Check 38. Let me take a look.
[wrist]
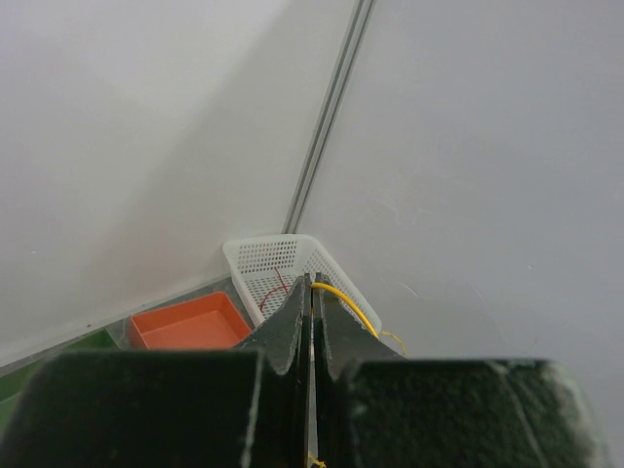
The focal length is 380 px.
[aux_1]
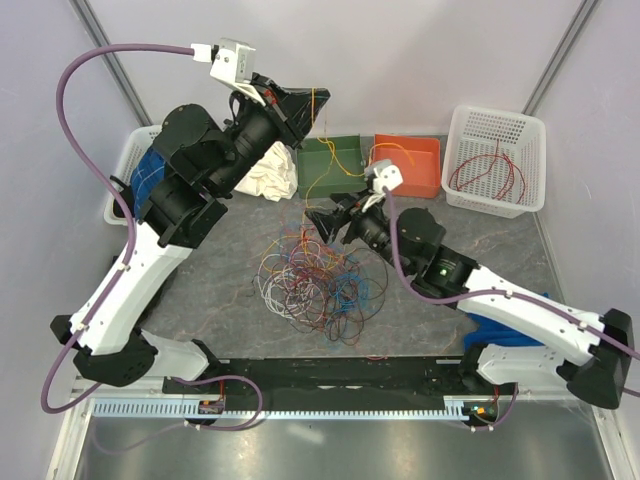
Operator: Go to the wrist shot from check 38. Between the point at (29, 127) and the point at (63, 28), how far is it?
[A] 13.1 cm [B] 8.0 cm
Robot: [A]
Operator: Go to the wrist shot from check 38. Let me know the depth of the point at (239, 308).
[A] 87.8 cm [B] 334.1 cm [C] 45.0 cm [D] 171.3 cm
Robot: [A]
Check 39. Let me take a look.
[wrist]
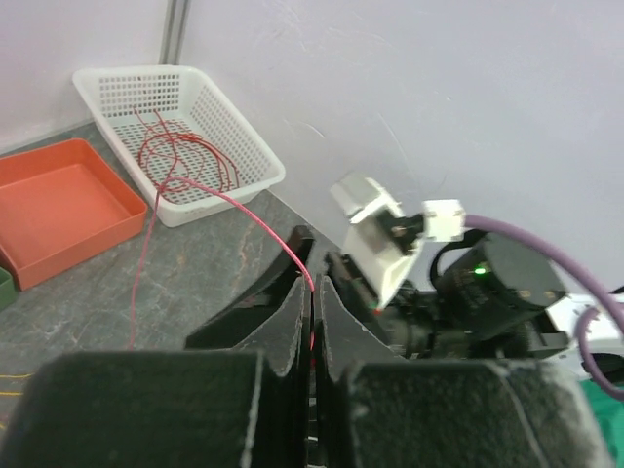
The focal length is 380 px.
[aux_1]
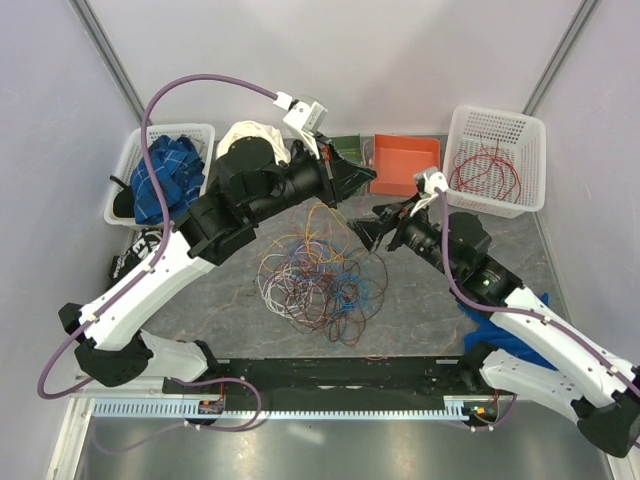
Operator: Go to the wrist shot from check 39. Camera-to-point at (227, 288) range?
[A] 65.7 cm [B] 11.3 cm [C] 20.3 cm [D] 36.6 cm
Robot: [A]
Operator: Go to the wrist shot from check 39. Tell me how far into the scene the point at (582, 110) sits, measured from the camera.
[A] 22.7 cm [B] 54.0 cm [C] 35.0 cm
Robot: [B]
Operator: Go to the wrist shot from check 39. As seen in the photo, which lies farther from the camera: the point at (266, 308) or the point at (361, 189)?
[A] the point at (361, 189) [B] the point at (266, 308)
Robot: [B]
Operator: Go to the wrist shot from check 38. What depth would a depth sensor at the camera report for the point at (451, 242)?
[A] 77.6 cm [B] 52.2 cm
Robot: [A]
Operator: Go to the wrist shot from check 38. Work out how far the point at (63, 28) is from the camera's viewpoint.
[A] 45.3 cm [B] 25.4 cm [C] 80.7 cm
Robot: [A]
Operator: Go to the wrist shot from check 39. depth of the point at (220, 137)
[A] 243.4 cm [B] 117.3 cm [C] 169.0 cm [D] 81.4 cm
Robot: [D]
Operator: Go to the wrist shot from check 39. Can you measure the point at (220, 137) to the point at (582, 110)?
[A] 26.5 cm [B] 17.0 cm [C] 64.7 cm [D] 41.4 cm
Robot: [C]
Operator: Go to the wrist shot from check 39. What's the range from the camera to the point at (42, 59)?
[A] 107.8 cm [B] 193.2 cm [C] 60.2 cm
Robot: [C]
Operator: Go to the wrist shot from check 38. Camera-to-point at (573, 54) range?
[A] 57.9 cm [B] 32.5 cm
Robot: [A]
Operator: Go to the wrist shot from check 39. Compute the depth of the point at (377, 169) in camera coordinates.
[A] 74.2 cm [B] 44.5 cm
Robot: [A]
